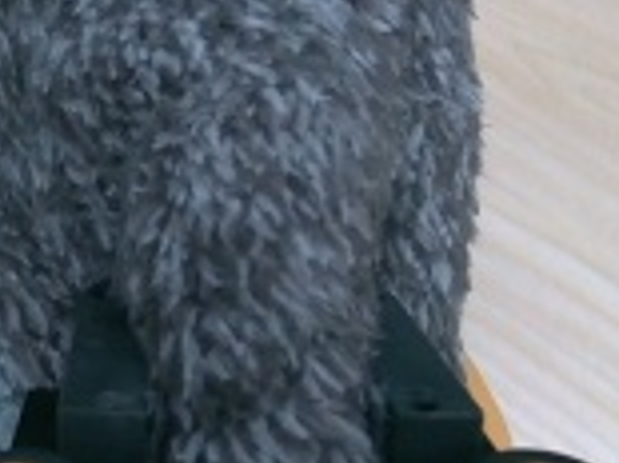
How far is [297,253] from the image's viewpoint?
83 millimetres

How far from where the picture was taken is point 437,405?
0.081 meters

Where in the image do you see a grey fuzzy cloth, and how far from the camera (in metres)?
(193, 149), 0.087 metres

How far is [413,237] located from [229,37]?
0.037 metres

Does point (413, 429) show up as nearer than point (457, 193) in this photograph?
Yes

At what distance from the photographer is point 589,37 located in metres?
0.321

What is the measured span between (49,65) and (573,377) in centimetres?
18.7

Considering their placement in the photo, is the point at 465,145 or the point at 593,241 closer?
the point at 465,145

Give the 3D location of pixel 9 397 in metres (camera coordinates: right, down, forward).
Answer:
(-0.033, 0.018, 0.090)

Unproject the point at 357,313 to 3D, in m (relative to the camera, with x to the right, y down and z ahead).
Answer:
(0.004, 0.008, 0.085)

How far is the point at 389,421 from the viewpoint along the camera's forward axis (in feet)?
0.263

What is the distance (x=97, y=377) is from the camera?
0.078 m

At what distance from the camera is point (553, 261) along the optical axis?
0.870 feet

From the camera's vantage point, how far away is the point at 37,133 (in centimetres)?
9.9

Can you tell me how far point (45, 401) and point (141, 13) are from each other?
4.4 centimetres

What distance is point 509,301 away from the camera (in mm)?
254

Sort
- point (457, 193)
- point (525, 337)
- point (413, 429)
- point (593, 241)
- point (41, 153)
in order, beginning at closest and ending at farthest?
point (413, 429) → point (41, 153) → point (457, 193) → point (525, 337) → point (593, 241)

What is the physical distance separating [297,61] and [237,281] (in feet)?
0.087
